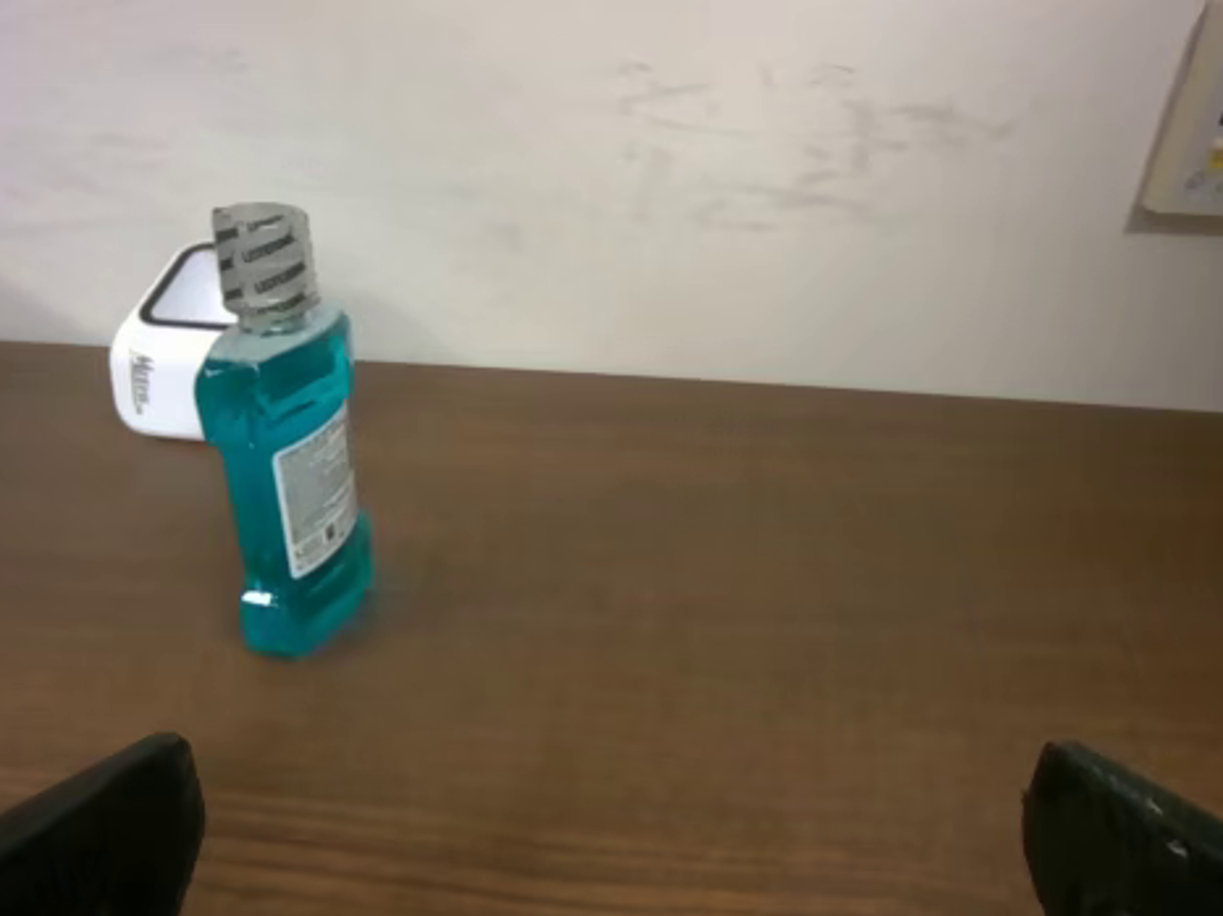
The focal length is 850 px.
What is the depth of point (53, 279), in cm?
61.6
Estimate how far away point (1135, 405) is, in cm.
64.0
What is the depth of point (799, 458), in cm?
53.6
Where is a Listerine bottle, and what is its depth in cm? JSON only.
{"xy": [276, 379], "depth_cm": 29.8}
